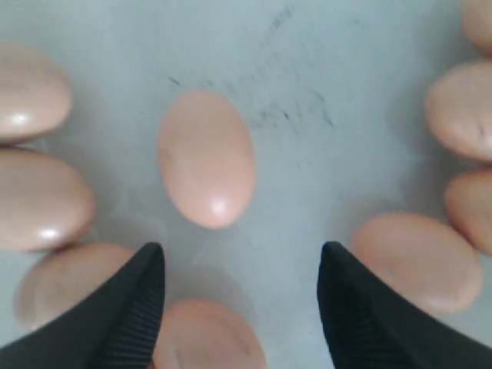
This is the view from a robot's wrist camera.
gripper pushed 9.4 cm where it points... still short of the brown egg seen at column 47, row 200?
no
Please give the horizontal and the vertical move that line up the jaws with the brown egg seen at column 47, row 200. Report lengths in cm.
left: 8.0 cm and up: 0.5 cm
